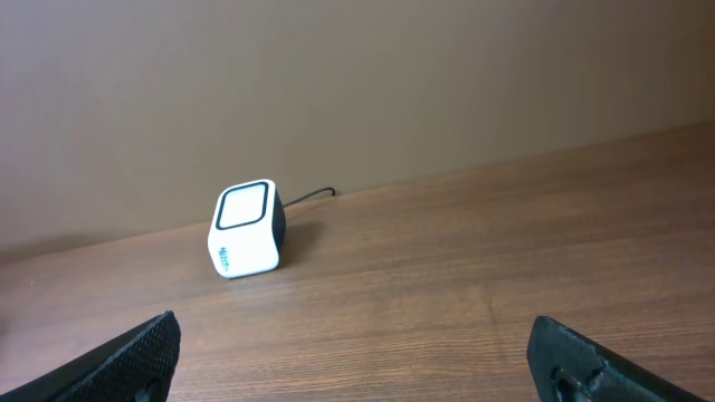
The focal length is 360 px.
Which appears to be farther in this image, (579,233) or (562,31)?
(562,31)

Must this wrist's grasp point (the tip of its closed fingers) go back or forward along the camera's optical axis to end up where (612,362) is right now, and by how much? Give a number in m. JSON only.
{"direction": "back", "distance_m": 0.027}

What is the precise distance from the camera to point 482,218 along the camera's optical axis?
46.7 centimetres

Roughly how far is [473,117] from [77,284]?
2.286ft

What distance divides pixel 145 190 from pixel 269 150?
0.853 feet

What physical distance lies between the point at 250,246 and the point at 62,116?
0.454 meters

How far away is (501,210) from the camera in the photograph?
1.548 feet

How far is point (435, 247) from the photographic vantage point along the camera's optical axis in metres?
0.437

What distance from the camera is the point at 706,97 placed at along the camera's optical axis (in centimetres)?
54.2

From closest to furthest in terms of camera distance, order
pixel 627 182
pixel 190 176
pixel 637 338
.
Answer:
pixel 637 338
pixel 627 182
pixel 190 176

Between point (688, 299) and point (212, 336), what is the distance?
43.9 cm

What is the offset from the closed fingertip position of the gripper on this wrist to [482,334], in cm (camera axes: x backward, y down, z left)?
(-21.3, 8.0, -10.9)

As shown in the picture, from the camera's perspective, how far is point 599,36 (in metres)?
0.514

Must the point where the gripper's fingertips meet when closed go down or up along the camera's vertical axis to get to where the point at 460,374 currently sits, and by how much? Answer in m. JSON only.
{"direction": "down", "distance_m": 0.101}

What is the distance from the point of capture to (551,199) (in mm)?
467

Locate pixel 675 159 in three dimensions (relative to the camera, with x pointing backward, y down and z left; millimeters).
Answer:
(-478, -54, -428)

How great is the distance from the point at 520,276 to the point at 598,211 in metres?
0.148

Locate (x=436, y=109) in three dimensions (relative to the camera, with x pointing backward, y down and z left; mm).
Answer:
(-575, -143, -131)

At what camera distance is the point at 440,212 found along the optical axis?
507 mm

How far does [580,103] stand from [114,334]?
2.381ft

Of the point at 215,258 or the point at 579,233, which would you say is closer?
the point at 579,233

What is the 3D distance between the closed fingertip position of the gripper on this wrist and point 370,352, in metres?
0.249

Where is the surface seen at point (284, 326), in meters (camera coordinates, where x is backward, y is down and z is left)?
(-0.378, 0.133, 0.073)

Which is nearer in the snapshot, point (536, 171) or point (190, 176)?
point (536, 171)

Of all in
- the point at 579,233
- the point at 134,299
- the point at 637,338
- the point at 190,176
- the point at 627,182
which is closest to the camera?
the point at 637,338

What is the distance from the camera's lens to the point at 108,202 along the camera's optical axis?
693 millimetres

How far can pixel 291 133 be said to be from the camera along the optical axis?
0.608 m
